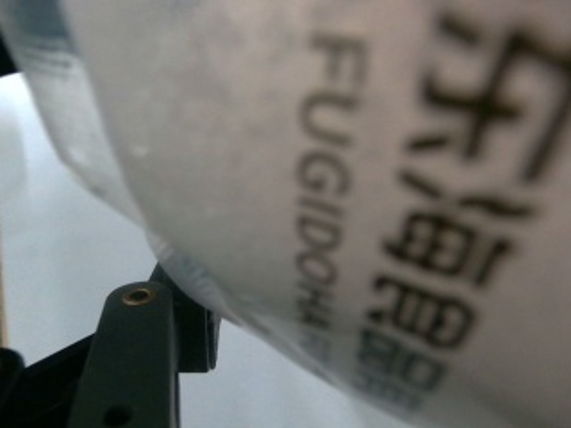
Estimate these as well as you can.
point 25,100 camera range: 28 centimeters
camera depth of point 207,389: 15 centimeters
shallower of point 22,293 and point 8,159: Point 22,293
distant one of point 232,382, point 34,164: Point 34,164
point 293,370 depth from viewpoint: 16 centimeters
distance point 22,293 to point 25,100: 18 centimeters
